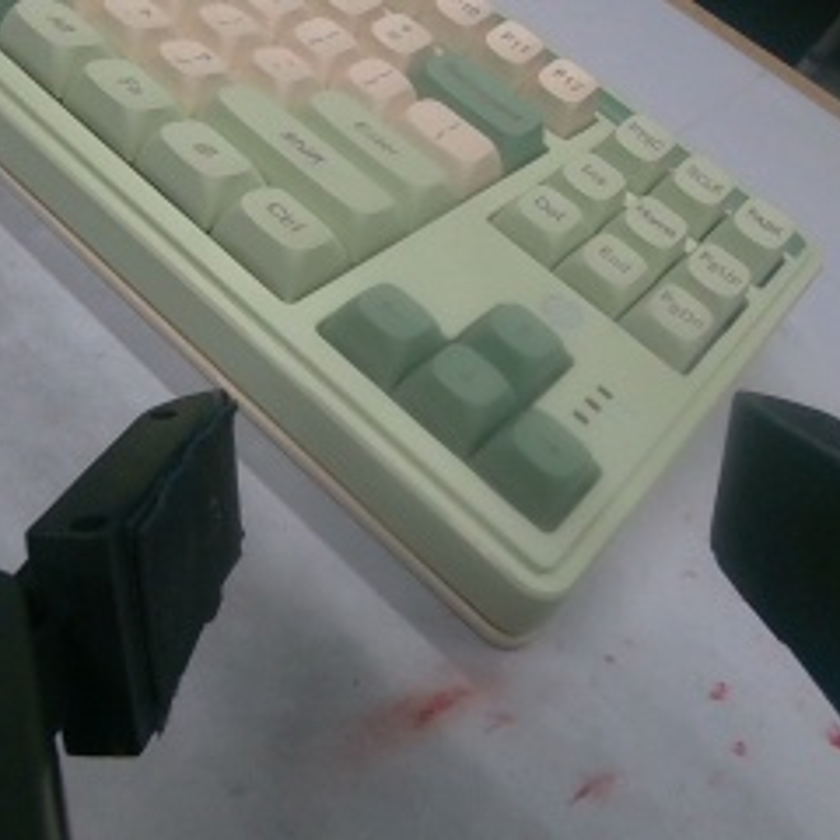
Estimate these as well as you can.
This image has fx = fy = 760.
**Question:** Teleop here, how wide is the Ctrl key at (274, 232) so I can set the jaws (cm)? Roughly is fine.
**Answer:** 2 centimetres

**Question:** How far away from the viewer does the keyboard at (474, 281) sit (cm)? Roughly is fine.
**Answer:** 16 centimetres

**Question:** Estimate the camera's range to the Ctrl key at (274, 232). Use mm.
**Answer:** 146 millimetres

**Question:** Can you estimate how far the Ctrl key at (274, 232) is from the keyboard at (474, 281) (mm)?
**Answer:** 44 millimetres

